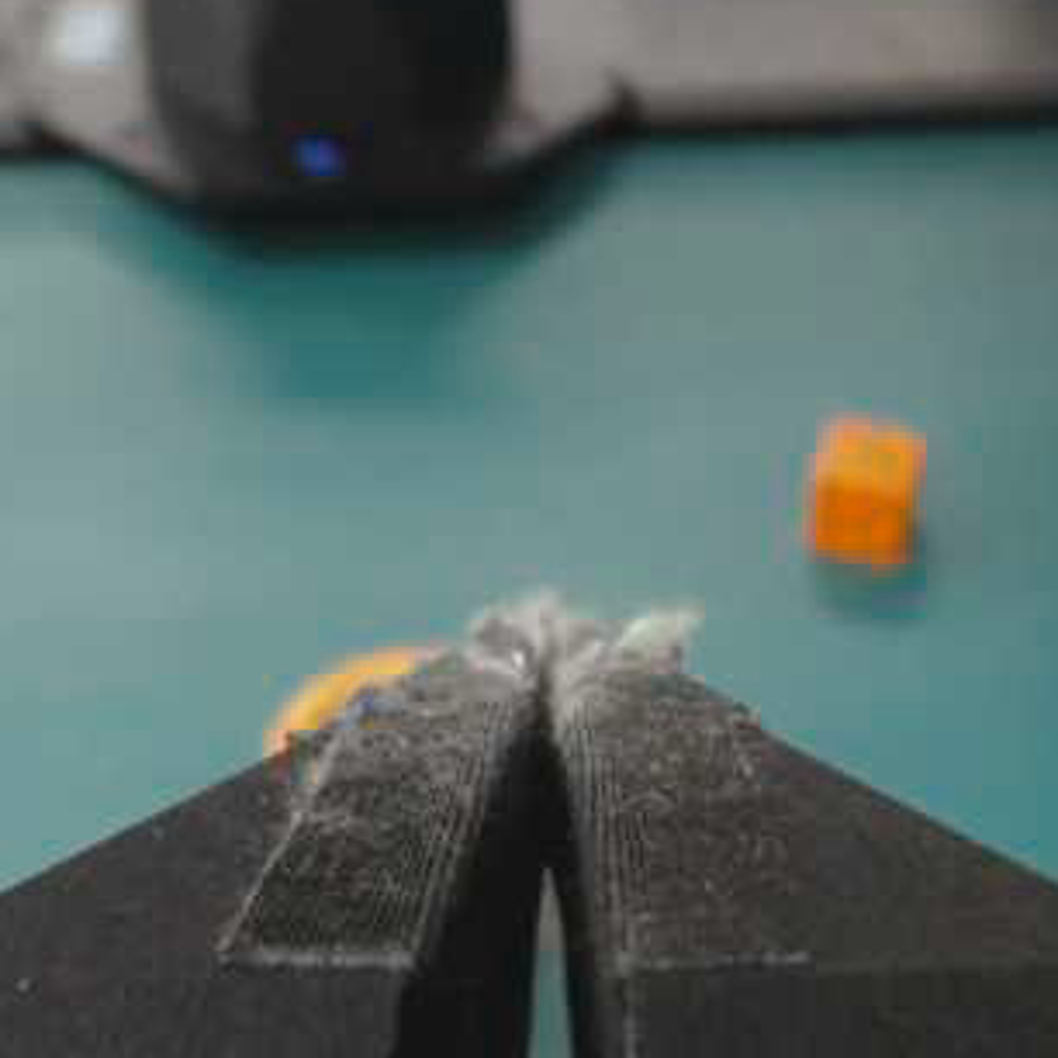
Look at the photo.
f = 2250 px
Test: the small orange block near [866, 468] width greater than 10 mm? Format: JSON
Answer: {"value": true}
